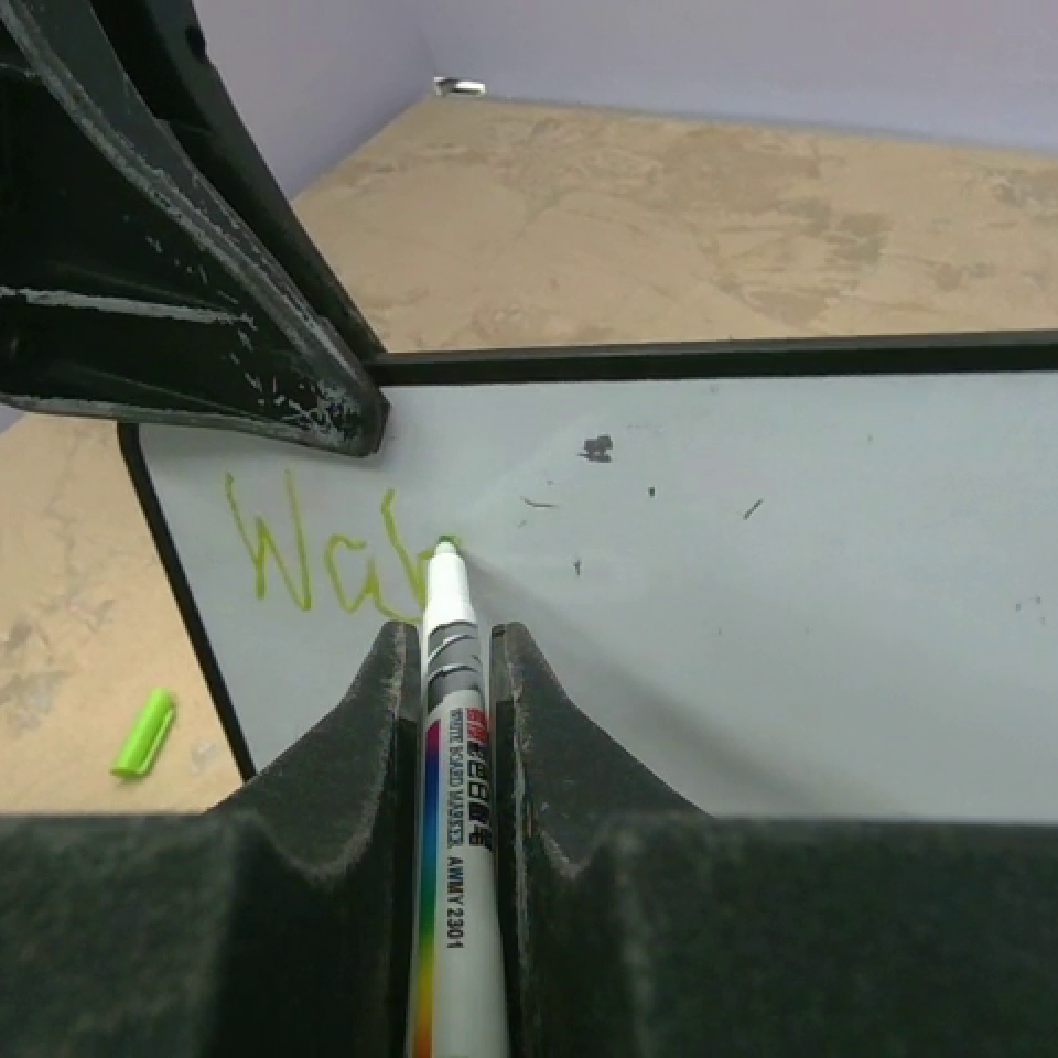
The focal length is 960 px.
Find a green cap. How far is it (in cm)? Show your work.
Position in the image: (157, 715)
Endpoints: (126, 777), (168, 692)
Span in pixels = sqrt((168 - 126)**2 + (777 - 692)**2) = 95 px
Physical span ~ 4.1 cm
Distance from the camera = focal length * physical span / span in pixels = 960 * 4.1 / 95 = 41.4 cm
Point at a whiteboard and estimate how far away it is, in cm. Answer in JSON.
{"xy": [942, 596], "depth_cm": 15.6}
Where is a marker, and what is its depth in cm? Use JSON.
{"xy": [455, 1015], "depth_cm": 8.0}
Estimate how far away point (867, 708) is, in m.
0.17
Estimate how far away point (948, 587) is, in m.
0.15
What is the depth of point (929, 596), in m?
0.16
